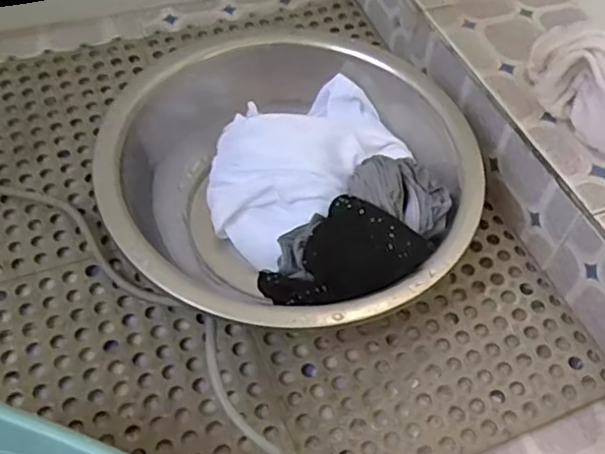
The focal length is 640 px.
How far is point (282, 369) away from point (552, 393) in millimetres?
232

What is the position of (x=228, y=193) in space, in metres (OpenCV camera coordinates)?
(-0.070, -0.032, 0.604)

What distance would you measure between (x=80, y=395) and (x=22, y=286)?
0.410 feet

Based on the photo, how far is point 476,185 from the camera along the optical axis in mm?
549

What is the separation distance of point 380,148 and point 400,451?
284 mm

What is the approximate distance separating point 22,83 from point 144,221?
296 mm

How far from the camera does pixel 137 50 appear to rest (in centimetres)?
76.7

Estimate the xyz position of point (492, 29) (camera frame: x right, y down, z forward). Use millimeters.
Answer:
(208, -215, 688)

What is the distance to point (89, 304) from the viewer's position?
1.881ft

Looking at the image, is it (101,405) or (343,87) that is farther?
(343,87)

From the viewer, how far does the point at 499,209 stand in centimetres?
65.2

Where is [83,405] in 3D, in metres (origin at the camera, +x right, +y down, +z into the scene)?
(-0.175, 0.143, 0.518)

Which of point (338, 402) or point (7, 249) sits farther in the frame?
point (7, 249)

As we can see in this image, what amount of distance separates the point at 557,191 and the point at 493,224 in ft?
0.298

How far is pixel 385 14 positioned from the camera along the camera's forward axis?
0.797 metres

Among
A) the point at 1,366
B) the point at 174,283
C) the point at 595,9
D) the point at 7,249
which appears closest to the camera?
the point at 174,283

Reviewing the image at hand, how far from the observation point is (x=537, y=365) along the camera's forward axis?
0.553m

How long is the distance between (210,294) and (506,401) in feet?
0.866

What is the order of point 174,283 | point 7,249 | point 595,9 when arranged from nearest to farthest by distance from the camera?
point 174,283 → point 7,249 → point 595,9

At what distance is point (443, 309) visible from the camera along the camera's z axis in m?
0.584

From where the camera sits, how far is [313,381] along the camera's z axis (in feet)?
1.762

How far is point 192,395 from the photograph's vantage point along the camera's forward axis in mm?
529

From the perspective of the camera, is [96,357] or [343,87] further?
[343,87]
